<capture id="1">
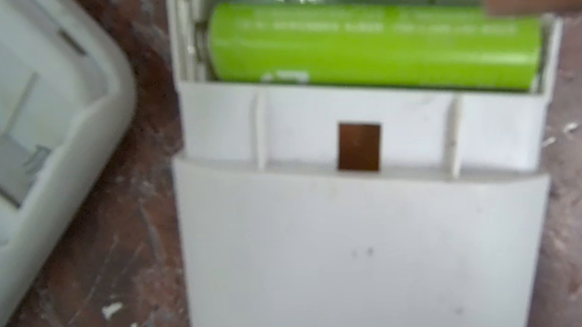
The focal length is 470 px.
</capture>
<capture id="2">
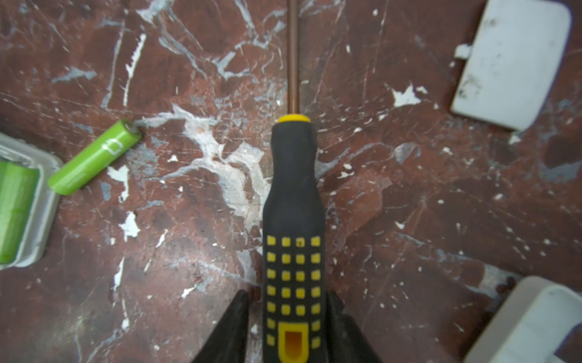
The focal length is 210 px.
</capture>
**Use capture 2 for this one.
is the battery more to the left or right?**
left

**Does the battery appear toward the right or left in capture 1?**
right

